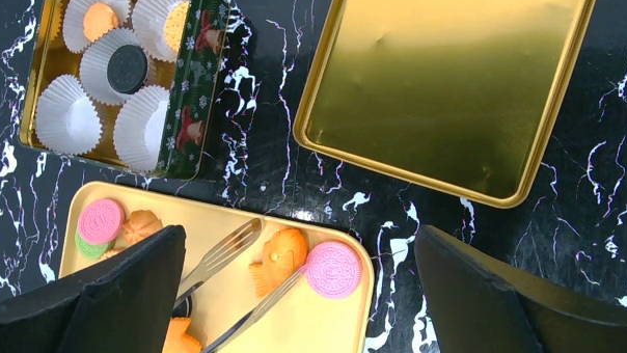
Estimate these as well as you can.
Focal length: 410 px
Is the left half of the image free of the black cookie @ column 126, row 66?
No.
If the black cookie @ column 126, row 66 were nudged slightly to the left from the camera's view, would the black cookie @ column 126, row 66 and the pink cookie @ column 333, row 269 end up closer together or further apart?
Further apart.
If someone viewed this photo upside down, would the black cookie @ column 126, row 66 look higher than the pink cookie @ column 333, row 269 to them?
No.
